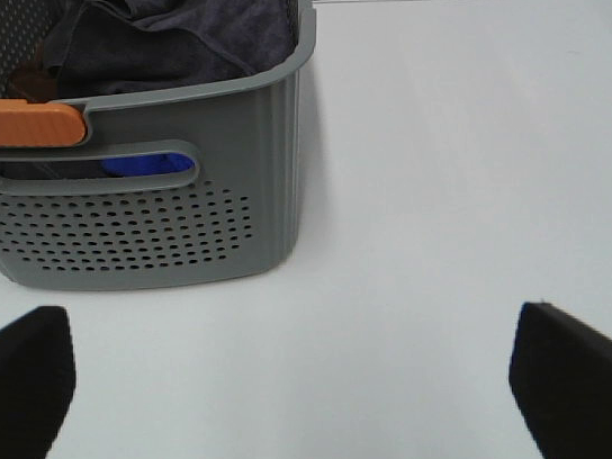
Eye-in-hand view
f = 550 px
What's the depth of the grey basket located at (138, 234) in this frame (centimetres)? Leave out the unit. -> 36.0
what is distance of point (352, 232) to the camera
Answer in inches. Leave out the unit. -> 18.0
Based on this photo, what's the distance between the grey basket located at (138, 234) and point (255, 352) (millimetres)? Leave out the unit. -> 114
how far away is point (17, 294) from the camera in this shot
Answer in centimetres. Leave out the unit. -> 41.9
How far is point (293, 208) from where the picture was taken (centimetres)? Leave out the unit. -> 40.0
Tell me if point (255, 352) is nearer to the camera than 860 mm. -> yes
